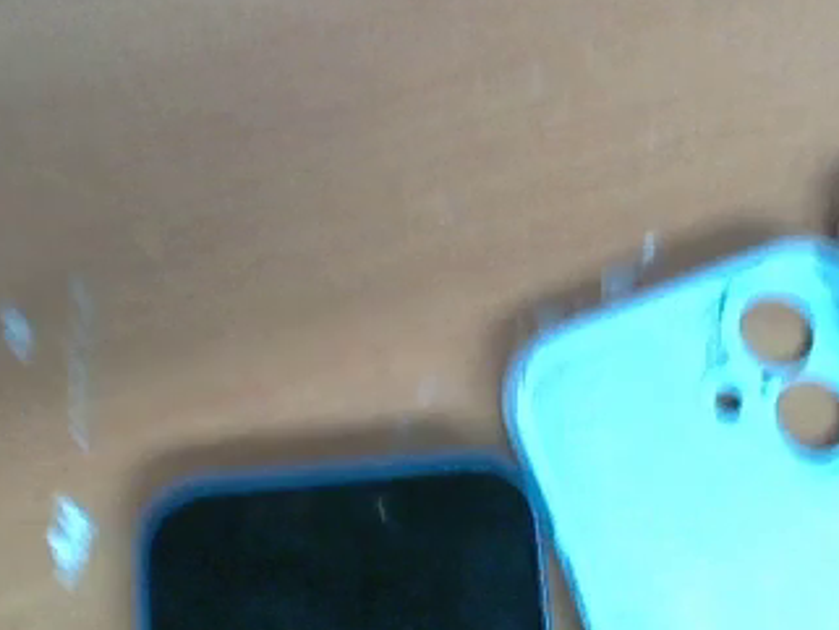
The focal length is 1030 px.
1. What's the spacing between the jaw tips and the phone case located at column 707, row 534, in centimetres?
approx. 11.9 cm
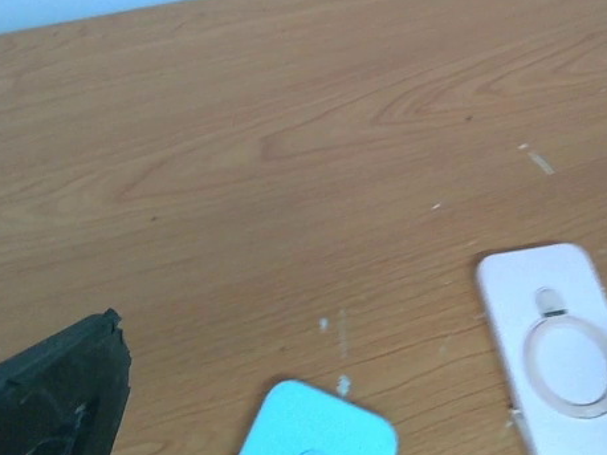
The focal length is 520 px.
2. What's the spacing between the jaw tips and the light blue case located at column 306, row 430, in centimetres?
approx. 21.0 cm
